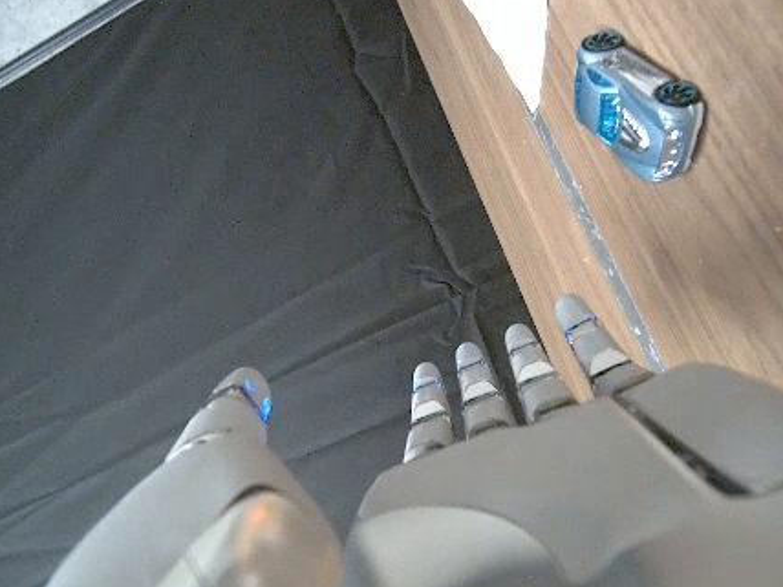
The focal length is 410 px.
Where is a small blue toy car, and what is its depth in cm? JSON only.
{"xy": [637, 110], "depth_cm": 16.5}
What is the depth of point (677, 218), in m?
0.209
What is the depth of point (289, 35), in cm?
66.9
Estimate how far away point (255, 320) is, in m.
0.569
